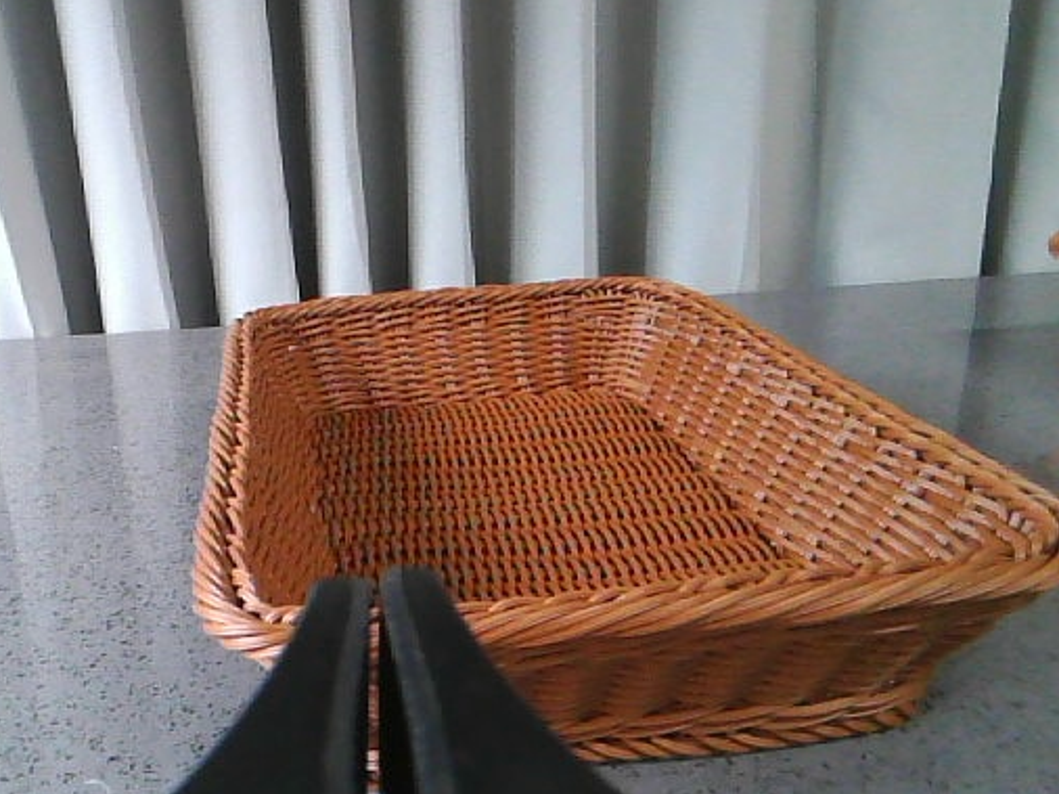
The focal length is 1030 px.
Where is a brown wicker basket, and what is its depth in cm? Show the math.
Position in the image: (256, 451)
Edges: (218, 397), (987, 630)
Apparent size = √((987 - 218)² + (630 - 397)²) = 804 px
Physical size ≈ 26.5 cm
Depth = focal length · physical size / apparent size = 1030 · 26.5 / 804 = 33.9 cm
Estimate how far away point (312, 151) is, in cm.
74.4
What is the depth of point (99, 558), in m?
0.421
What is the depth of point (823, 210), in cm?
75.5
